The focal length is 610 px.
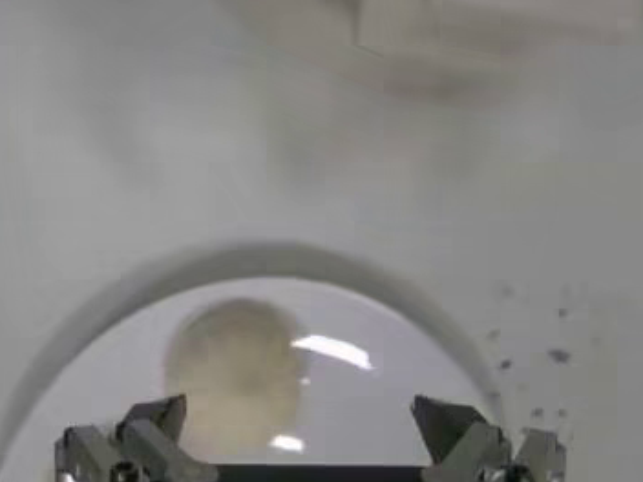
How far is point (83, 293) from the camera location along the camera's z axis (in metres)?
0.352

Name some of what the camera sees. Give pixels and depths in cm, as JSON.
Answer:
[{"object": "plate", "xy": [48, 422], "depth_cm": 31.8}]

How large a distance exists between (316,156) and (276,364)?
13.7 cm

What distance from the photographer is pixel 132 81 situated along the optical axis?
376 millimetres

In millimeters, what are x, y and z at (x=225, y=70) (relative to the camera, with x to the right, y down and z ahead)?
(-62, -109, 391)

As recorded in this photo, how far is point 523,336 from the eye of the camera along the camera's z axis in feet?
1.372

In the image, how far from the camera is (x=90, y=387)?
0.329 metres

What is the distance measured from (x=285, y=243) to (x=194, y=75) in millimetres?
122

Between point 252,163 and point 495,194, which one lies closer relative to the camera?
point 252,163

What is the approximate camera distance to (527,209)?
43.0cm

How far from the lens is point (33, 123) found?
1.175ft

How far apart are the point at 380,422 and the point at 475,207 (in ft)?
0.517

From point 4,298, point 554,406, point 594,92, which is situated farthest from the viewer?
point 594,92

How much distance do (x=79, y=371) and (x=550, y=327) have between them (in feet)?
1.009

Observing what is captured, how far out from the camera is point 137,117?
0.374 meters

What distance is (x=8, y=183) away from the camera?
35.0 centimetres

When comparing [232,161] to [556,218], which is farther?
[556,218]

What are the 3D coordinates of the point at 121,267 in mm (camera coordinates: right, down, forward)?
(-122, 16, 360)
